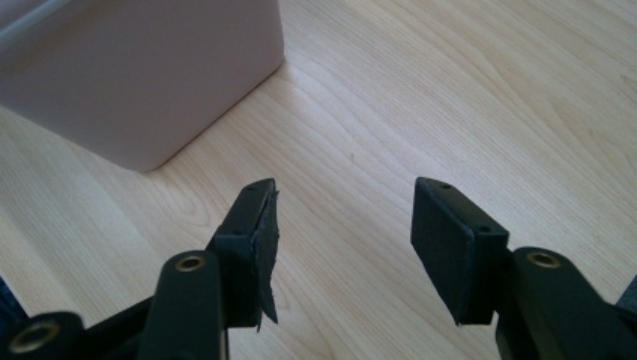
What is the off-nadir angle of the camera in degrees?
~17°
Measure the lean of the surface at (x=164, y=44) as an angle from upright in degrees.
~3°
